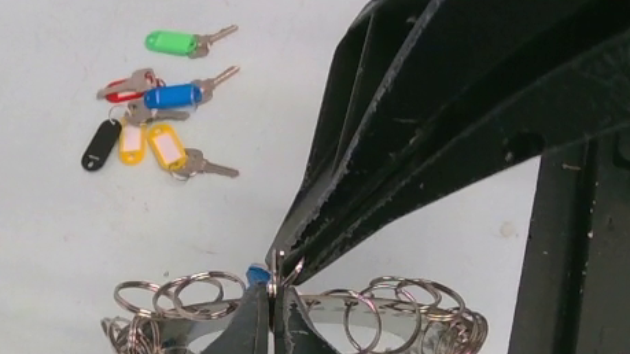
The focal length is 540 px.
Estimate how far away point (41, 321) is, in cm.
38.7
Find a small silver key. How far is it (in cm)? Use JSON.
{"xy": [207, 84], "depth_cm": 46.3}
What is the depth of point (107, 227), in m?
0.41
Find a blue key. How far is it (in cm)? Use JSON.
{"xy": [170, 95], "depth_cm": 45.0}
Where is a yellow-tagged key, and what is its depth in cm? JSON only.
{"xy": [168, 148], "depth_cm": 43.5}
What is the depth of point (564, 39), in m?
0.10
